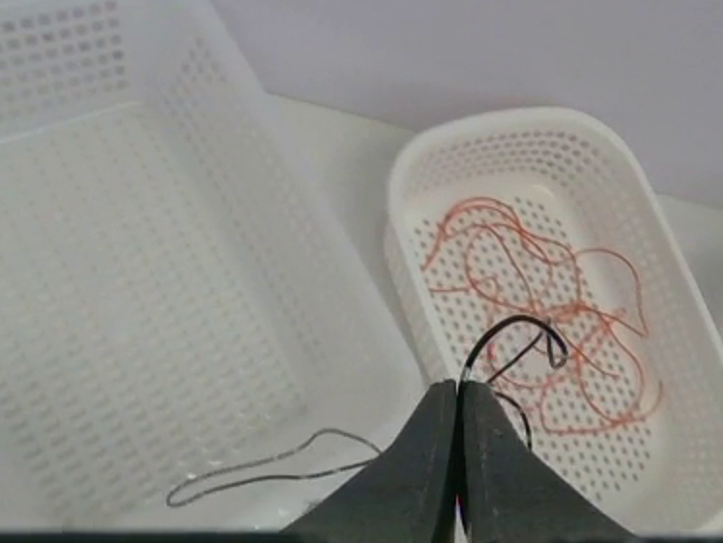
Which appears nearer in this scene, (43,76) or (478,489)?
(478,489)

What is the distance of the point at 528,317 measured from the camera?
2.082 feet

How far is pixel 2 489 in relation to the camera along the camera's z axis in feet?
1.546

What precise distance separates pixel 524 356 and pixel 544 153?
0.178m

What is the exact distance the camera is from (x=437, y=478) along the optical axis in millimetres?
93

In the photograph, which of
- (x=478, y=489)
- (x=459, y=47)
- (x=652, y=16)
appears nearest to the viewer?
(x=478, y=489)

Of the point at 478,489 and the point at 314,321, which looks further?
the point at 314,321

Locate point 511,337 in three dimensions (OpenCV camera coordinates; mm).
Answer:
(126, 55, 624)

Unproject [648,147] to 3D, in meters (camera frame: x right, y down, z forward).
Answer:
(0.264, -0.115, 0.676)

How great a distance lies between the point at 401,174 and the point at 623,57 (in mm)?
195

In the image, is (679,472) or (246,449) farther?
(679,472)

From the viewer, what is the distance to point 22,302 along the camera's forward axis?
0.524 meters

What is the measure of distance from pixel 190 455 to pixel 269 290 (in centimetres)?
12.5

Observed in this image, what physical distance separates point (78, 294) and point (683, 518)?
471 mm

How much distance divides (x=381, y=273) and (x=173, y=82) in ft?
0.679

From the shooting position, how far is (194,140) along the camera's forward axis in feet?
1.892

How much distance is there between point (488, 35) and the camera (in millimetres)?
558

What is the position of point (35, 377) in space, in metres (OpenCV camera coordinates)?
(-0.205, 0.068, 0.510)

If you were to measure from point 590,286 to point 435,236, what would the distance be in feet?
0.499

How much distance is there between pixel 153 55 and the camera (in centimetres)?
56.2

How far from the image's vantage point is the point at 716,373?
586 mm

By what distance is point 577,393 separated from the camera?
62.5 centimetres

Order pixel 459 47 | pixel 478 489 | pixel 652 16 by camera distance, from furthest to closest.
pixel 459 47, pixel 652 16, pixel 478 489
